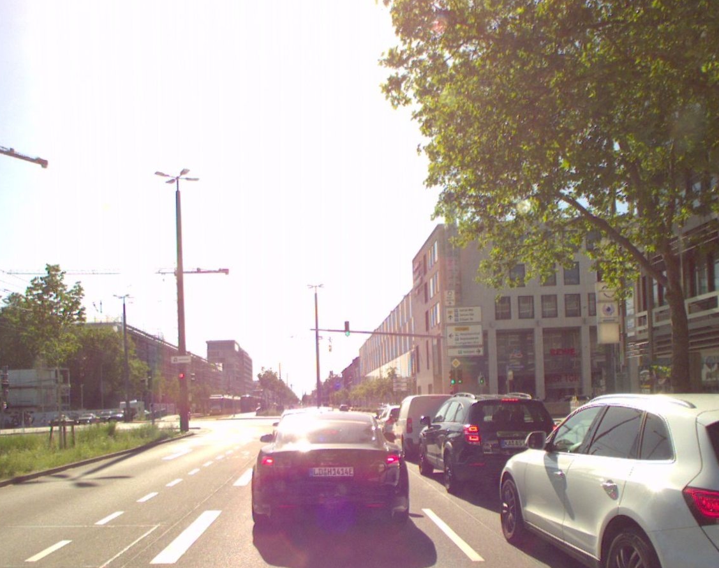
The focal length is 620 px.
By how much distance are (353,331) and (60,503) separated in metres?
26.6

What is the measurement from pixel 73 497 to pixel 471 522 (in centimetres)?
661

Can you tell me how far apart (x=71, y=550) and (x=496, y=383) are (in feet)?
218

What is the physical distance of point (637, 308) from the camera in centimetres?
3450

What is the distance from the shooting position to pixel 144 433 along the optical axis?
81.1 ft

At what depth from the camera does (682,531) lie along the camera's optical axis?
359 centimetres

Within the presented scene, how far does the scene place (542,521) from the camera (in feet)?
18.6

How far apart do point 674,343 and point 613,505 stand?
723 inches

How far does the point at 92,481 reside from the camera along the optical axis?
11.8m

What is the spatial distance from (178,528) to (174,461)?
960 cm

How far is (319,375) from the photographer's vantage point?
6949cm

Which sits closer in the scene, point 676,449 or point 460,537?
point 676,449

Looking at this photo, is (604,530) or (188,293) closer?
(604,530)

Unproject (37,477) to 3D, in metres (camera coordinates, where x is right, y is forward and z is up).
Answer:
(-6.99, 12.36, -4.06)

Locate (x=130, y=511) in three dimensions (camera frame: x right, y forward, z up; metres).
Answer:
(-3.38, 8.40, -3.26)

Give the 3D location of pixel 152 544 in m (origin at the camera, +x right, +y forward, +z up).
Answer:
(-2.29, 6.29, -2.81)

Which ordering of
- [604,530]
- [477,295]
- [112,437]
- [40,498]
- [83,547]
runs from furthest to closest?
[477,295], [112,437], [40,498], [83,547], [604,530]

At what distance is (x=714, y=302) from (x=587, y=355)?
146ft

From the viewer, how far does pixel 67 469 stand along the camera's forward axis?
14.0m

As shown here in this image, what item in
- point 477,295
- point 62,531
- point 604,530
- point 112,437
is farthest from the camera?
point 477,295

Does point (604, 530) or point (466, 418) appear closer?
point (604, 530)

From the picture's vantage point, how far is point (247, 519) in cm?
782

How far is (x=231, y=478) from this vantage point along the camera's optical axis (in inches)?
485
